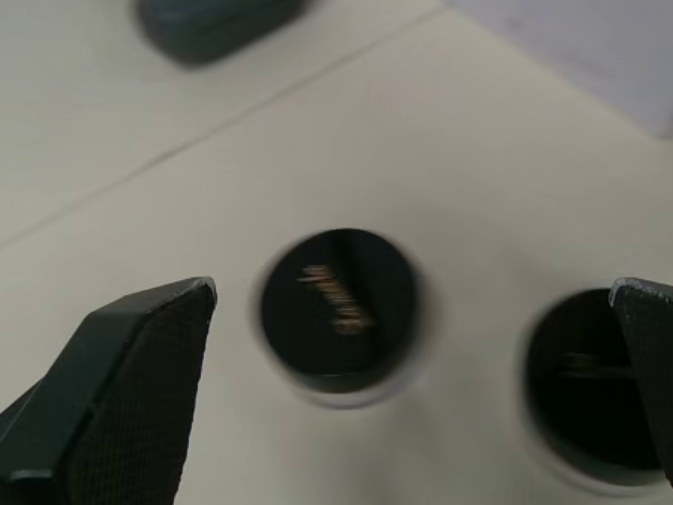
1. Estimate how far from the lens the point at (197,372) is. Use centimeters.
9.2
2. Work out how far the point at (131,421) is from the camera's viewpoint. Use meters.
0.067
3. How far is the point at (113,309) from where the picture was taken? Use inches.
3.1
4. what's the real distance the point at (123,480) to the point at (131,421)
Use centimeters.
0.6
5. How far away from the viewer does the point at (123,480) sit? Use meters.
0.065
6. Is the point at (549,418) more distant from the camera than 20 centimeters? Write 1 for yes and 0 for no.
0
